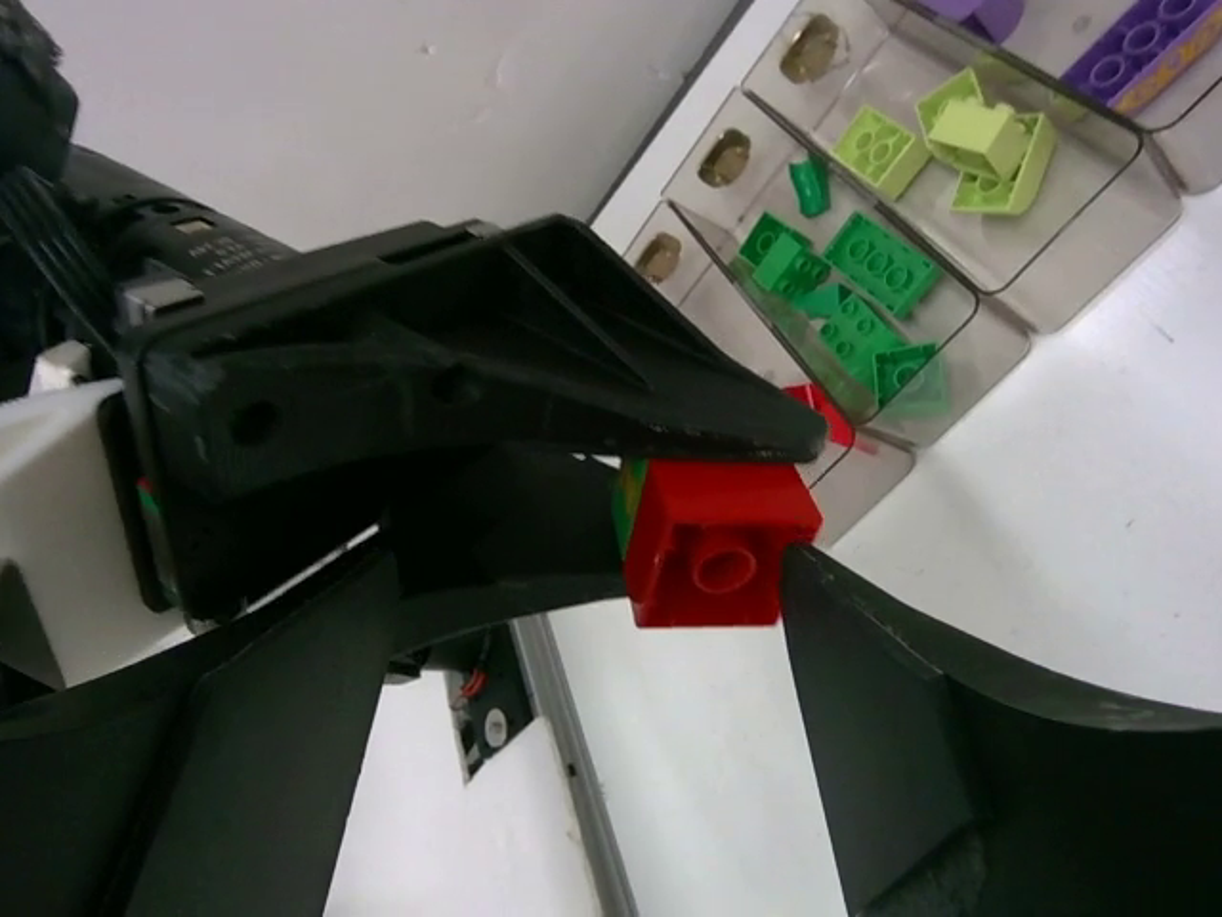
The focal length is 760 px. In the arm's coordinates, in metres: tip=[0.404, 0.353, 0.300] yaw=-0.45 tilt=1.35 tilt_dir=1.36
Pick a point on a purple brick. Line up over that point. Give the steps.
Purple brick: at (1159, 37)
Where the gripper would land: (631, 570)
Gap right in the picture ≈ 0.104 m
Gap up in the picture ≈ 0.242 m
Picture right, in the arm's axes = (cos(yaw), sin(yaw)) = (cos(-0.45), sin(-0.45)) = (0.900, -0.435)
Picture up, in the arm's axes = (-sin(yaw), cos(yaw)) = (0.435, 0.900)
Move = gap right × picture right + gap up × picture up = 0.104 × (0.900, -0.435) + 0.242 × (0.435, 0.900) = (0.199, 0.173) m
Goal = tip + move = (0.404, 0.353) + (0.199, 0.173) = (0.603, 0.526) m
Length of the move = √(0.199² + 0.173²) = 0.264 m
Lined up to begin with (within 0.02 m)? 0.264 ≥ 0.02, so no
